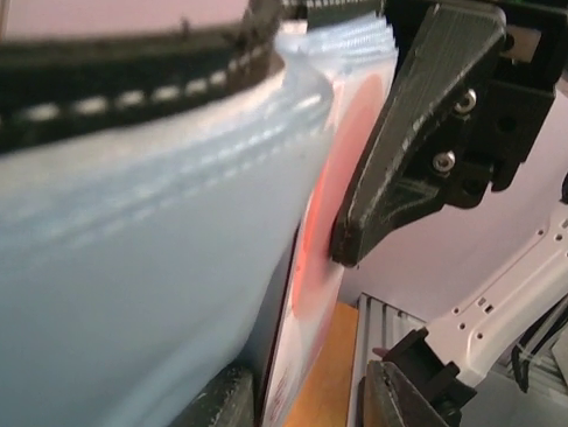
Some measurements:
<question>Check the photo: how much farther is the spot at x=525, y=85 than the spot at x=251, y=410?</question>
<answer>5.6cm</answer>
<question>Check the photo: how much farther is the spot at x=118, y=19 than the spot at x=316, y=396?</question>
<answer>16.6cm</answer>
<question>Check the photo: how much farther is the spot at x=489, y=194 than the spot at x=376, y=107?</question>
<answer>58.5cm</answer>
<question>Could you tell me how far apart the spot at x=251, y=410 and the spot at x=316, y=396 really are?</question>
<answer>48.9cm</answer>
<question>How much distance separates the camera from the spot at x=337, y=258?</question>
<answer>10.2cm</answer>
